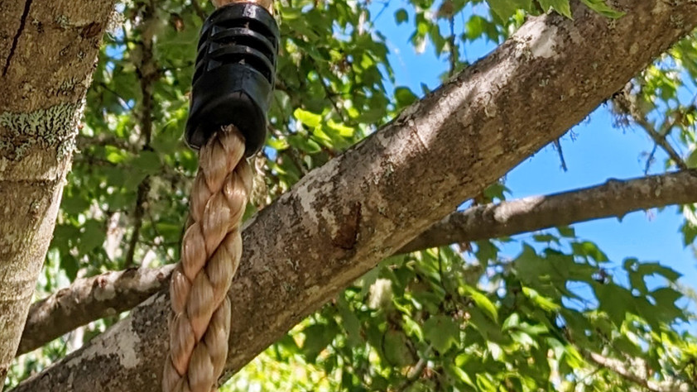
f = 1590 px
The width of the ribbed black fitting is 33 millimetres.
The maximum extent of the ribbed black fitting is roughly 61 millimetres.
